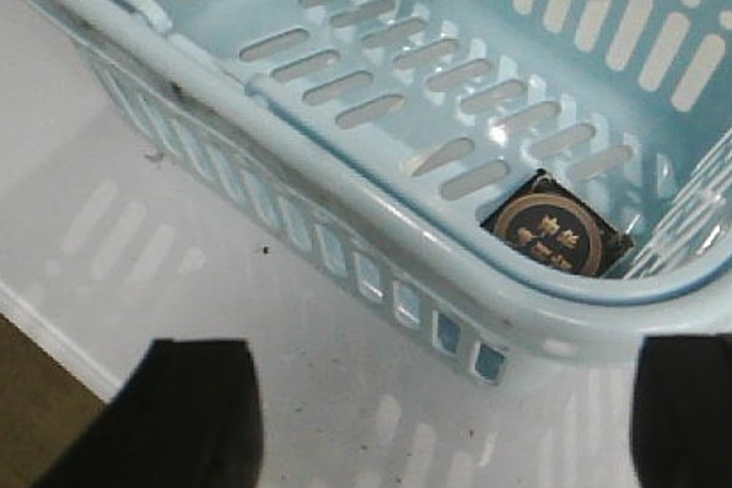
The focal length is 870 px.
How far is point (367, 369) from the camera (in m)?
0.389
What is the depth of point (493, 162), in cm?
43.5
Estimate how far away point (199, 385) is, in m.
0.102
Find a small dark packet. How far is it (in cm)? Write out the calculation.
Pixel: (545, 220)
Edges: (511, 197), (607, 270)
Apparent size = sqrt((607 - 511)**2 + (270 - 197)**2) = 121 px
Actual size ~ 5.3 cm
Depth = focal length * actual size / apparent size = 870 * 5.3 / 121 = 38.1 cm
